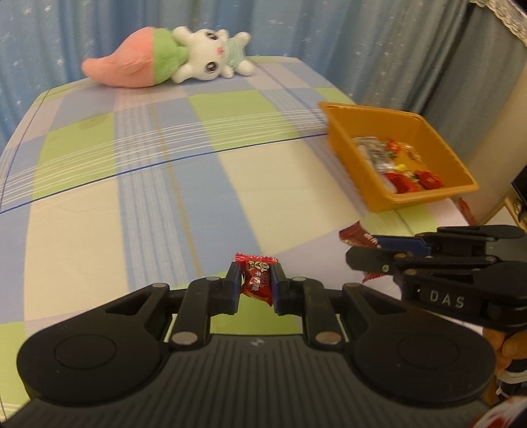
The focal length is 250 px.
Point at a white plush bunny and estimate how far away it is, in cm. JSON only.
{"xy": [214, 54], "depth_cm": 43.5}
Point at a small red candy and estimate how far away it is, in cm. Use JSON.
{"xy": [257, 275], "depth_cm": 14.6}
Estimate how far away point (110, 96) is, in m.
0.411
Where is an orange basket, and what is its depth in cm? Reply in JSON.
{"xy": [348, 120], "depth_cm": 38.8}
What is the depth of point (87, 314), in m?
0.061
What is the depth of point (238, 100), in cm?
44.1
